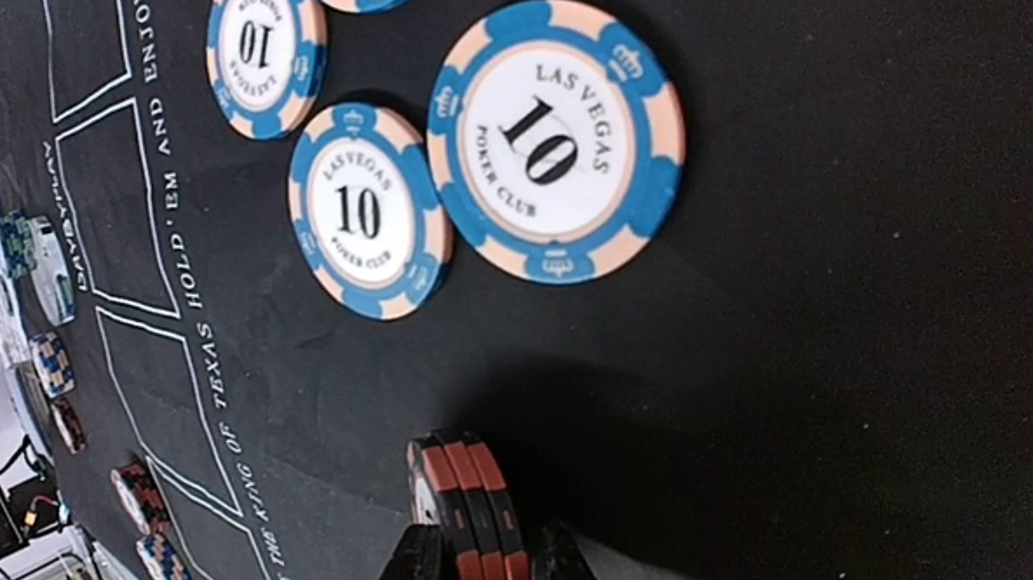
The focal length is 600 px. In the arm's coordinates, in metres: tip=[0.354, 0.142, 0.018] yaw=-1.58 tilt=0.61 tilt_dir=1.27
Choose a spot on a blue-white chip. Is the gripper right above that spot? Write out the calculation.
Blue-white chip: pixel (554, 114)
Spot straight below the gripper: (522, 508)
Gap right in the picture: about 0.006 m
Gap up in the picture: about 0.071 m
Picture right, in the arm's axes = (cos(yaw), sin(yaw)) = (cos(-1.58), sin(-1.58)) = (-0.009, -1.000)
Picture up, in the arm's axes = (-sin(yaw), cos(yaw)) = (1.000, -0.009)
Move = gap right * picture right + gap up * picture up = 0.006 * (-0.009, -1.000) + 0.071 * (1.000, -0.009) = (0.071, -0.007) m
New position = tip + move = (0.354, 0.142) + (0.071, -0.007) = (0.425, 0.135) m
Length of the move = sqrt(0.071^2 + (-0.007)^2) = 0.071 m
Lined up (within 0.02 m)? 0.071 >= 0.02, so no
